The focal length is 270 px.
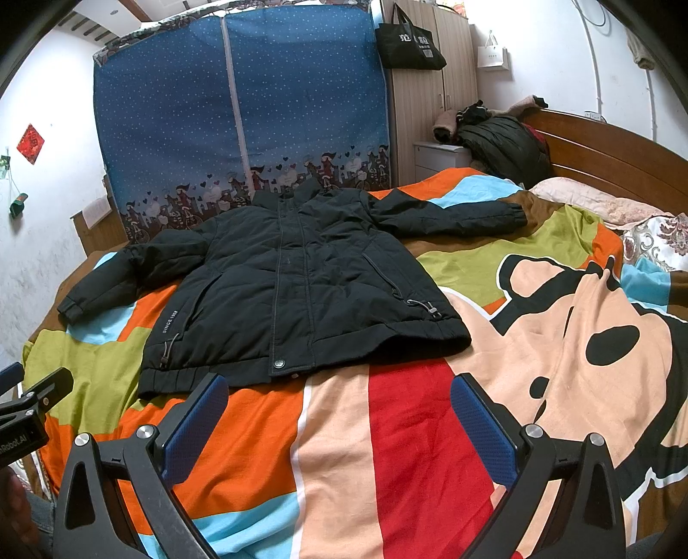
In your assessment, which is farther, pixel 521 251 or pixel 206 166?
pixel 206 166

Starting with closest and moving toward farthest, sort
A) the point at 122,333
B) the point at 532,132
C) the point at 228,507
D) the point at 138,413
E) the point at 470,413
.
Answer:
the point at 470,413, the point at 228,507, the point at 138,413, the point at 122,333, the point at 532,132

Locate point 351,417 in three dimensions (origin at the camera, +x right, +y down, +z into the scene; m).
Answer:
(0.011, 0.129, 0.262)

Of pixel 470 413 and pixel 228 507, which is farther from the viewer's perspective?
pixel 228 507

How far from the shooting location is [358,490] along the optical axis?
0.20 meters

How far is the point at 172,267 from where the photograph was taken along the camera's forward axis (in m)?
0.51

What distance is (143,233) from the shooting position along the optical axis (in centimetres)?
111.6

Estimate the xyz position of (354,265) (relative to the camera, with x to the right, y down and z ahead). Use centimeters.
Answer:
(2.5, -5.9, 49.2)

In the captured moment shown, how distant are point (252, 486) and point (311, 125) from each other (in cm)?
134.6

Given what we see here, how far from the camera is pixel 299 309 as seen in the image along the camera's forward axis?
37.8 cm

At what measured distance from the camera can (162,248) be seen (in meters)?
0.51

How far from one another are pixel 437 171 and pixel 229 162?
1056 mm

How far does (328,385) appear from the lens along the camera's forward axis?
289mm

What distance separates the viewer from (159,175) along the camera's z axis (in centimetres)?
95.8

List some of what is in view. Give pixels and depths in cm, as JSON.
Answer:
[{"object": "blue dotted fabric wardrobe", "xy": [241, 121], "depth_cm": 95.6}]

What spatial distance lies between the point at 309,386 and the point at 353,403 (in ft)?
0.18

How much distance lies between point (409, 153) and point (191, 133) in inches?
47.49

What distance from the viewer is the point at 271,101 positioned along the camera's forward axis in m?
0.95
